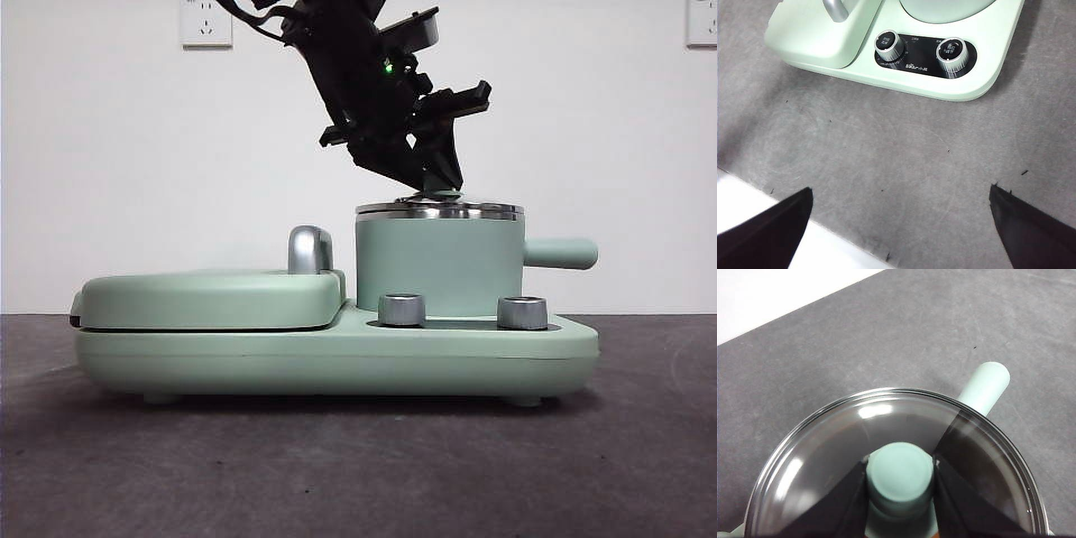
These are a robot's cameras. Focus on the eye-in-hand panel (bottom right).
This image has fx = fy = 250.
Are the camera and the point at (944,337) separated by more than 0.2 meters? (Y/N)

Y

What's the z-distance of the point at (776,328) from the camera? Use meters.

0.440 meters

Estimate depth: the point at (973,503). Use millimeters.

80 millimeters

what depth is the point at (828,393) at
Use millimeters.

362 millimeters

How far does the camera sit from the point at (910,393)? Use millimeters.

180 millimeters

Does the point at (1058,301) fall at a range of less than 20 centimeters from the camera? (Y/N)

N

